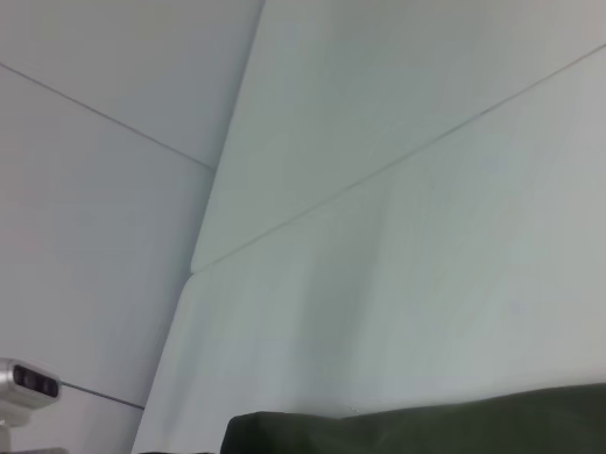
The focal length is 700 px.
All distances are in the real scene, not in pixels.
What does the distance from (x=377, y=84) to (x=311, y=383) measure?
0.34 metres

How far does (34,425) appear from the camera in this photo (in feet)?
3.11

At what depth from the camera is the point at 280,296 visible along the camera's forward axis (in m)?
0.77

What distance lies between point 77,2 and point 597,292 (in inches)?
38.51

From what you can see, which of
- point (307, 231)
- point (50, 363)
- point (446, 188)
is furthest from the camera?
point (50, 363)

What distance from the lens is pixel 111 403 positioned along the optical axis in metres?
1.01

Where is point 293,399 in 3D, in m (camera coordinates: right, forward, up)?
(-0.009, 0.651, -0.161)

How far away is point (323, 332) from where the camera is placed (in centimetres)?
65.5

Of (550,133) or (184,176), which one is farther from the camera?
(184,176)

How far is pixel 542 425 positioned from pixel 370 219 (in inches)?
12.44

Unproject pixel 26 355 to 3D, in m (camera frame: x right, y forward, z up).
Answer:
(-0.379, 0.964, -0.177)

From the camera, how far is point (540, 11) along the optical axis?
571 millimetres

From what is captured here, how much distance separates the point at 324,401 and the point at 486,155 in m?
0.24

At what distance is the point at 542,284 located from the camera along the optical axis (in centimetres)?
44.7

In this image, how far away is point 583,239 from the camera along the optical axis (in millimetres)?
435

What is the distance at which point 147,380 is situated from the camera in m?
1.04

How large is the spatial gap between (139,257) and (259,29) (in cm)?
47.9

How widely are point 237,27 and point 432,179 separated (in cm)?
78.6

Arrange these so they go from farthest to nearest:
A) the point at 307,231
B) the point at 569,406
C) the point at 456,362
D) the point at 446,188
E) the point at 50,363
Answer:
1. the point at 50,363
2. the point at 307,231
3. the point at 446,188
4. the point at 456,362
5. the point at 569,406

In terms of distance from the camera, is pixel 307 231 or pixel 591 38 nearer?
pixel 591 38

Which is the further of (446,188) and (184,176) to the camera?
(184,176)

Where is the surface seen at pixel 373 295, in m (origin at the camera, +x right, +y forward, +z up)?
(0.061, 0.606, -0.059)

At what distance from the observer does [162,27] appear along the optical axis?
1.20 meters
